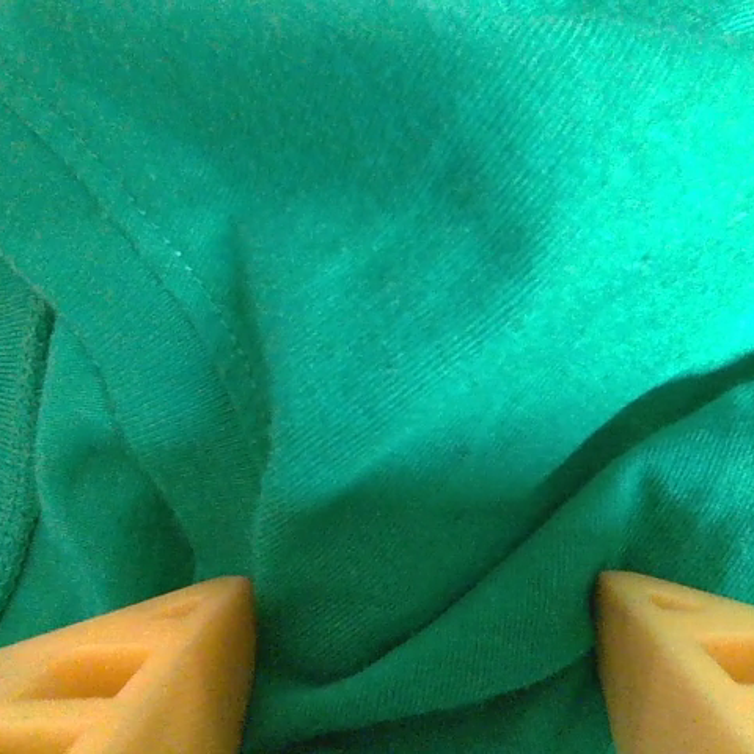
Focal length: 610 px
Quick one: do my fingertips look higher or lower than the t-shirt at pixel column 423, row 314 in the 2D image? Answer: Lower.
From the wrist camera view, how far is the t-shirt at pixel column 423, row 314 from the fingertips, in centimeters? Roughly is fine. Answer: About 4 cm.
